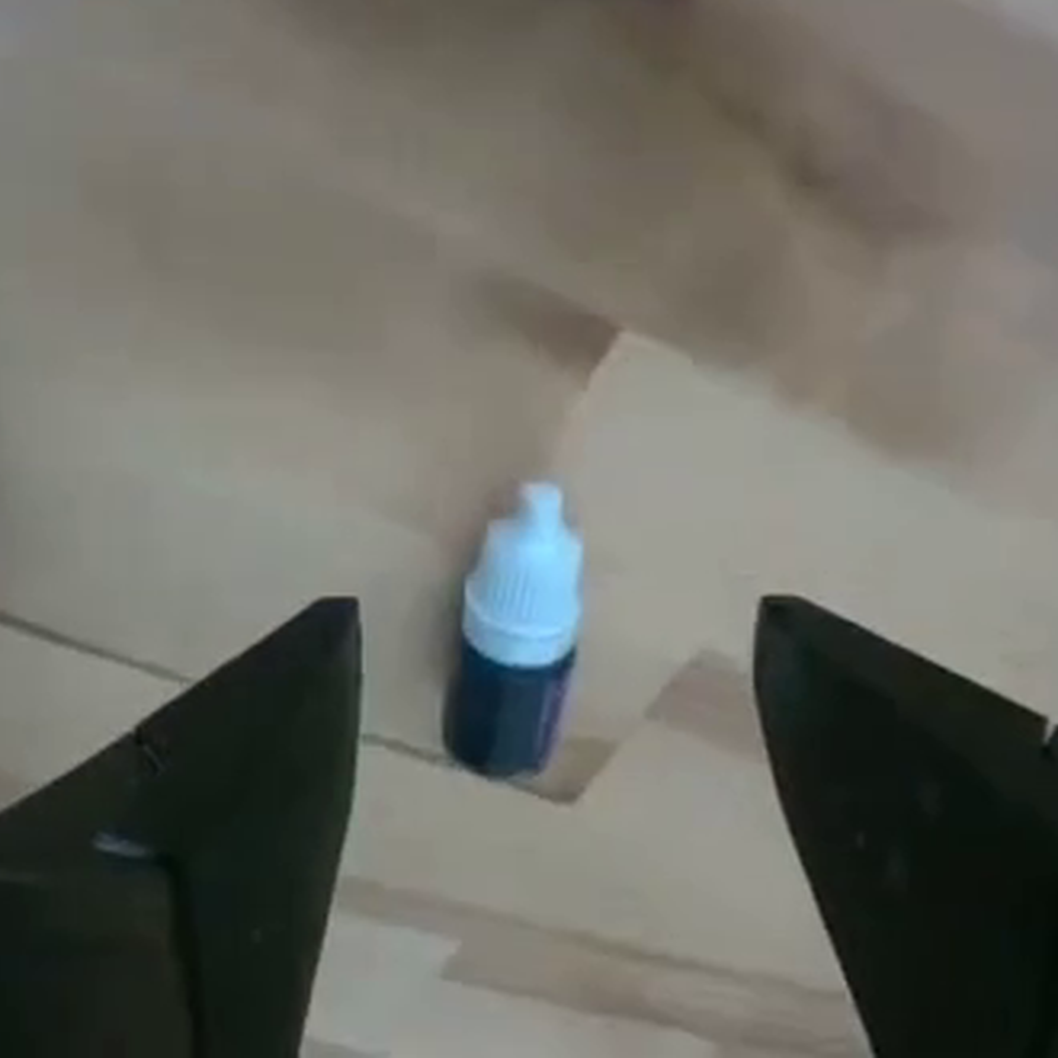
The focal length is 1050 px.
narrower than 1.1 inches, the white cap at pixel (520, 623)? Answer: yes
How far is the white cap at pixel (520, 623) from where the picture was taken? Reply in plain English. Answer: 6.3 inches, roughly.
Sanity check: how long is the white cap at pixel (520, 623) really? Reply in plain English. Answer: Maybe 1.1 inches.
